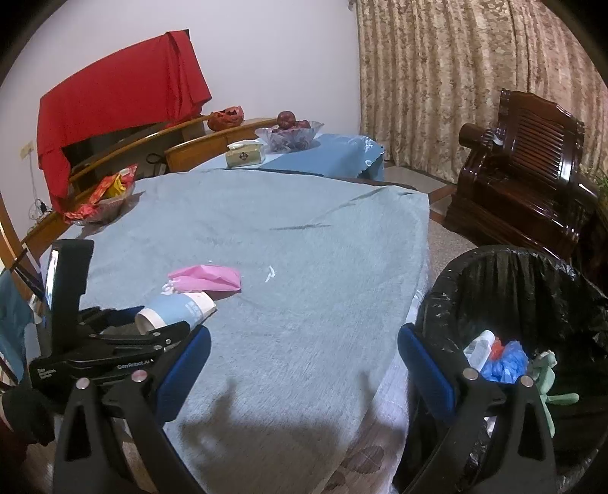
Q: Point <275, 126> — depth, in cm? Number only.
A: 83.3
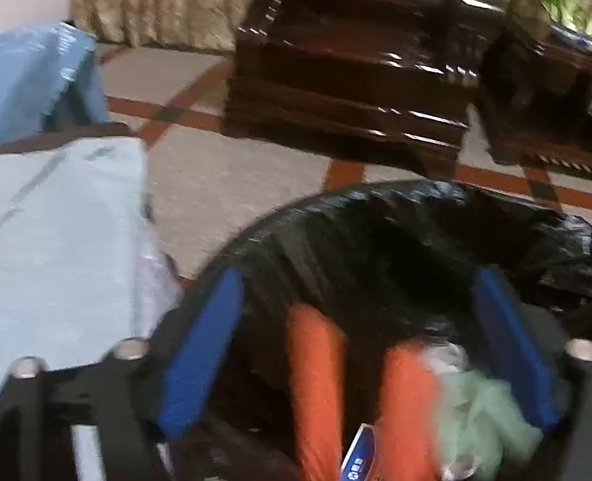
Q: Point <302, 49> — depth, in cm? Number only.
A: 107.8
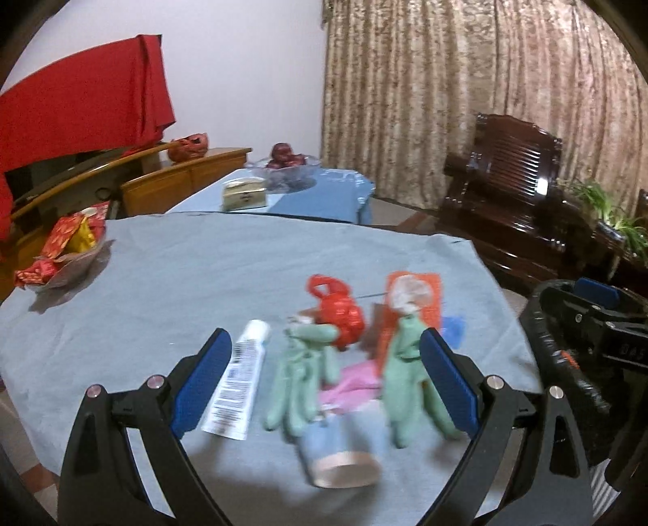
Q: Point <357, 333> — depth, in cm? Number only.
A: 25.8
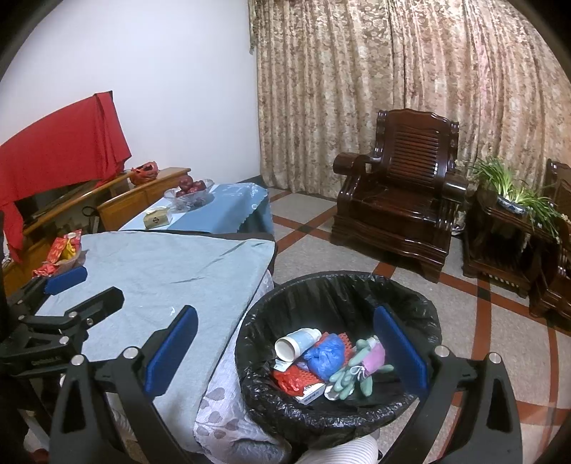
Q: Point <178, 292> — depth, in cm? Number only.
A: 47.7
